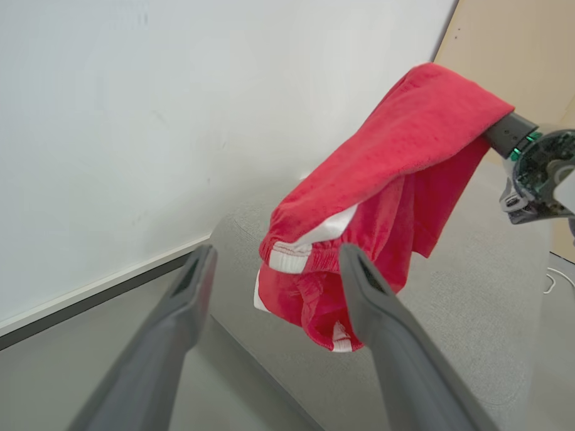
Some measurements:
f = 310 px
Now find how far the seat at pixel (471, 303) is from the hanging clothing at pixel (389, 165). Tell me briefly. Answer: Around 40.9 cm.
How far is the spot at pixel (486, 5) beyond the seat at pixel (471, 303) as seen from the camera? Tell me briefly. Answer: 75.9 cm.
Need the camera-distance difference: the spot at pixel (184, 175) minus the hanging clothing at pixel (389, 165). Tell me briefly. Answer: By about 55.2 cm.
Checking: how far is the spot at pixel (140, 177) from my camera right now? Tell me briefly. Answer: Somewhere near 63.8 cm.
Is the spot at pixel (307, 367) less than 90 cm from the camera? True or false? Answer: true
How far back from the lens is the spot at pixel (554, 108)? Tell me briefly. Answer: About 116.4 cm.
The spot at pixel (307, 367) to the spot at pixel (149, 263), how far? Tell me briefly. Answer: The distance is about 50.4 cm.
